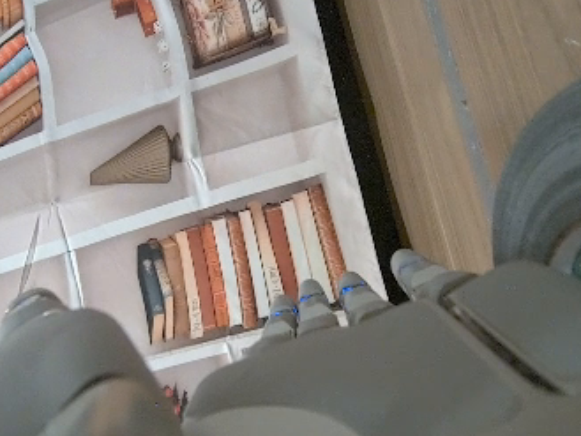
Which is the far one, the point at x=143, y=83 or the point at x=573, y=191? the point at x=143, y=83
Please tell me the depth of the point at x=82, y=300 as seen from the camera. 0.484m
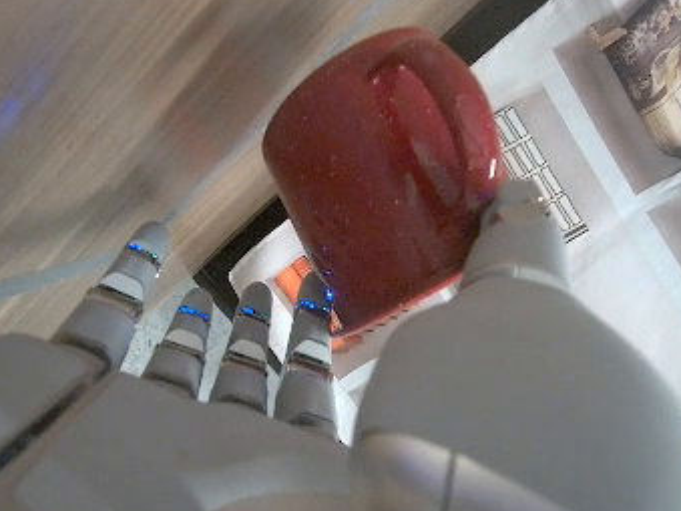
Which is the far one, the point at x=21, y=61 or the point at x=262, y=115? the point at x=262, y=115
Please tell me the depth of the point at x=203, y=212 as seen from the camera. 0.340m
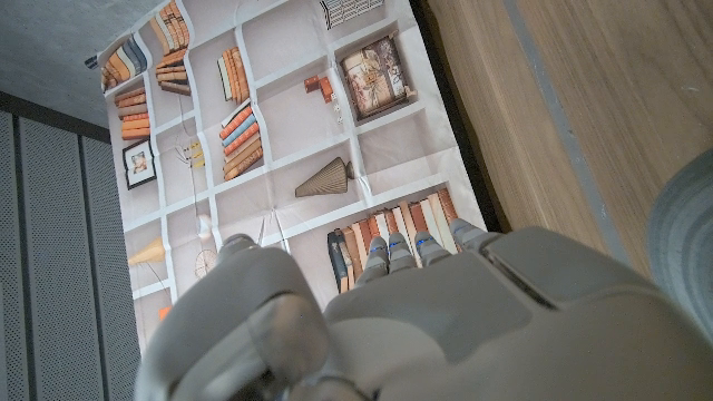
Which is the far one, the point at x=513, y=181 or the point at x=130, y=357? the point at x=130, y=357
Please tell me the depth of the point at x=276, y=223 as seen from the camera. 0.530m
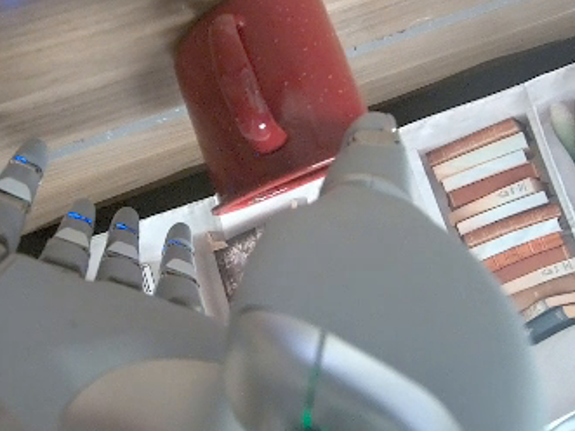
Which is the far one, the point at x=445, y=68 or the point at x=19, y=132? the point at x=445, y=68
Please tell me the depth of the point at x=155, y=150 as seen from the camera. 0.331m
